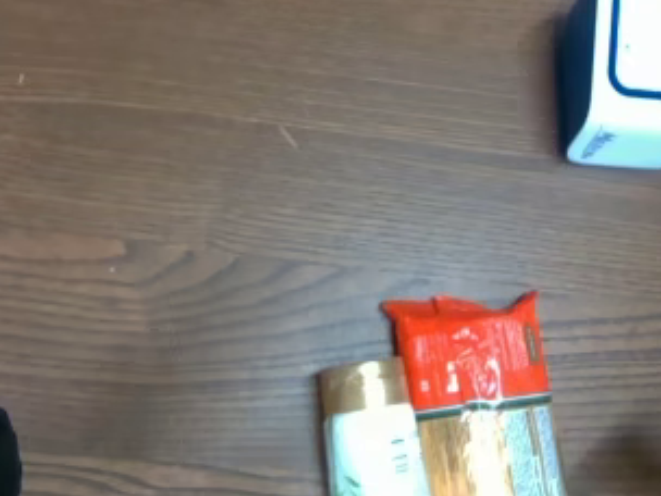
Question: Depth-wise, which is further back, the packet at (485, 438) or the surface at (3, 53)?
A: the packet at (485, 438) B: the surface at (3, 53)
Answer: B

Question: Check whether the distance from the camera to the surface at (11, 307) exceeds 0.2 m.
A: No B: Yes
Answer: B

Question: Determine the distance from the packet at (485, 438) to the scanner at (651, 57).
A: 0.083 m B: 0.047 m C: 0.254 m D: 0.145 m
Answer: C

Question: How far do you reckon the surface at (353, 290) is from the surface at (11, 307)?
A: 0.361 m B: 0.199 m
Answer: B

